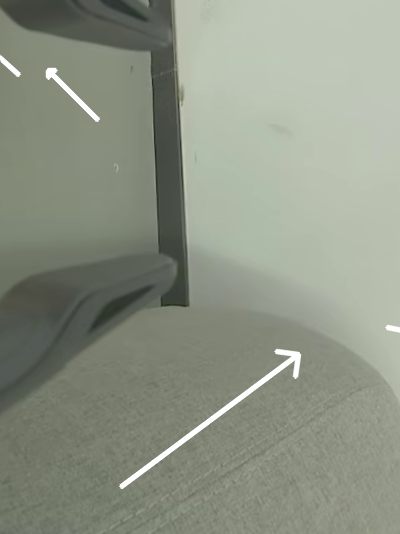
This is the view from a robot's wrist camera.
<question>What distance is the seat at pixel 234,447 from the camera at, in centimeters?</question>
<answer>26.6cm</answer>
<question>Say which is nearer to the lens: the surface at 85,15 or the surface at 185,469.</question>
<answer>the surface at 85,15</answer>
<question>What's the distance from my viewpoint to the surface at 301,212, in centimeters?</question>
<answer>51.1cm</answer>
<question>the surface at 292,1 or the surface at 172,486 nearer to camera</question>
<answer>the surface at 172,486</answer>
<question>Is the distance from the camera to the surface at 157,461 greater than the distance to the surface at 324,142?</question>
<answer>no</answer>
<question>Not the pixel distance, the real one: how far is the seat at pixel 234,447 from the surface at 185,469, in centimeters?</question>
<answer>3.1cm</answer>
